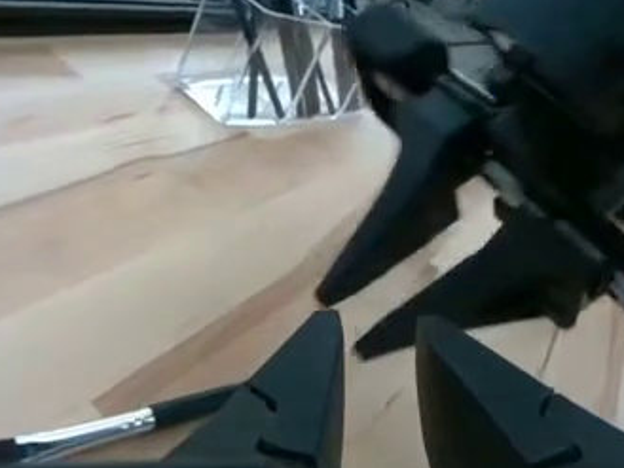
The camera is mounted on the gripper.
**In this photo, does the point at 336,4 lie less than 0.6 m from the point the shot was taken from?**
Yes

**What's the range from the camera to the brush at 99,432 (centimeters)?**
19.2 cm

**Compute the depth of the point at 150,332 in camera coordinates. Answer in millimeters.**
234 mm

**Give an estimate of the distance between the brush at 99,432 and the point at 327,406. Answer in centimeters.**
14.5 cm

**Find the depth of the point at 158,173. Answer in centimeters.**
32.3 cm

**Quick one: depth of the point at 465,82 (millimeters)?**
225 mm

